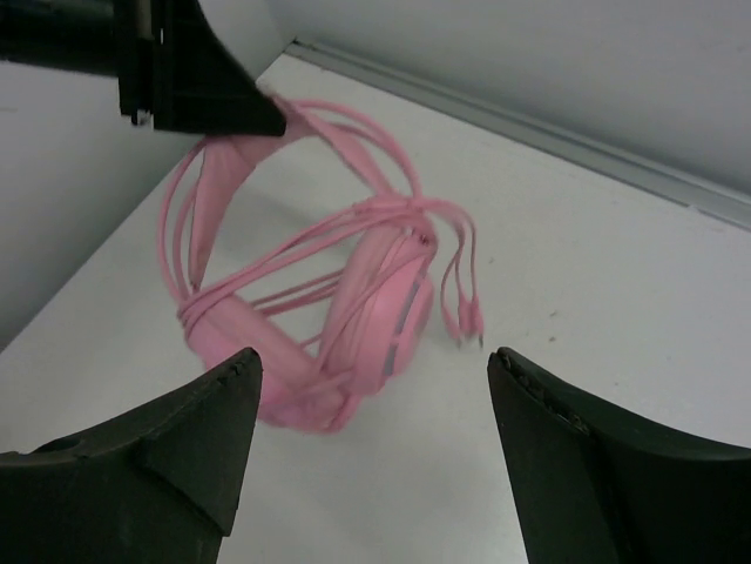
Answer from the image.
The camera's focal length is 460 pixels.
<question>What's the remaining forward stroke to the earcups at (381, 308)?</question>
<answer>~6.3 centimeters.</answer>
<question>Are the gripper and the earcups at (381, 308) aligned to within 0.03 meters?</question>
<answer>No.</answer>
